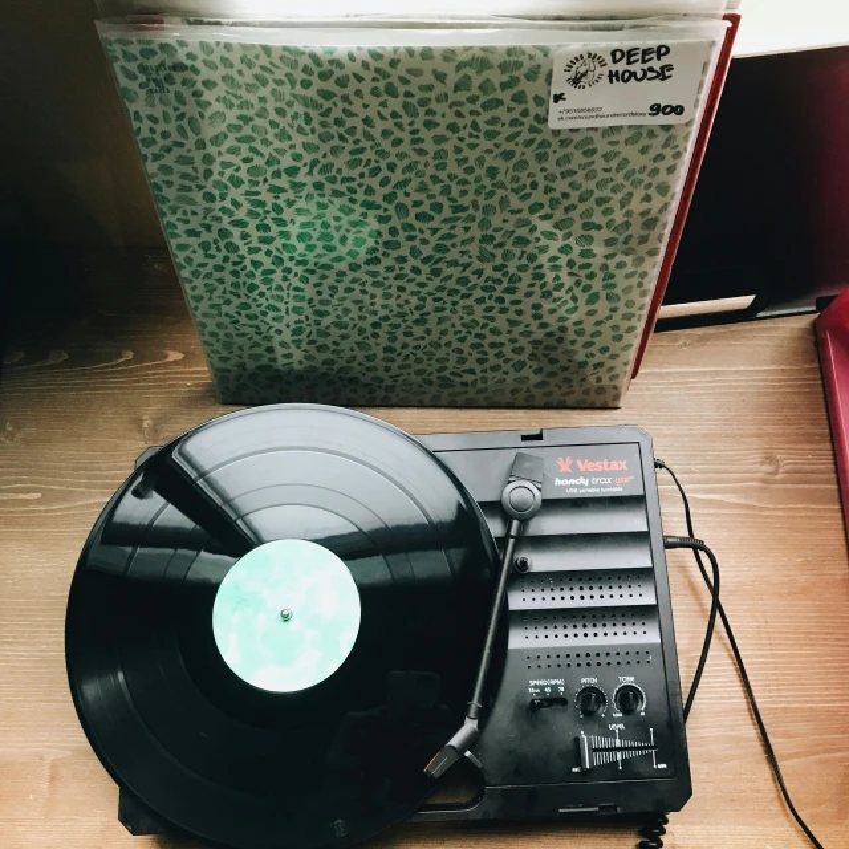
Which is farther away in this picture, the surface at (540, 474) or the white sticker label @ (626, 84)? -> surface at (540, 474)
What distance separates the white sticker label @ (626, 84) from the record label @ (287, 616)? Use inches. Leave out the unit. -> 15.0
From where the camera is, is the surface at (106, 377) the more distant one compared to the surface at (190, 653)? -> Yes.
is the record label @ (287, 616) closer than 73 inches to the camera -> Yes.
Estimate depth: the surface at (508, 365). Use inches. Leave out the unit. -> 37.5
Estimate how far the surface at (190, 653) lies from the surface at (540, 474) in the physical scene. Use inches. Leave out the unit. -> 10.0
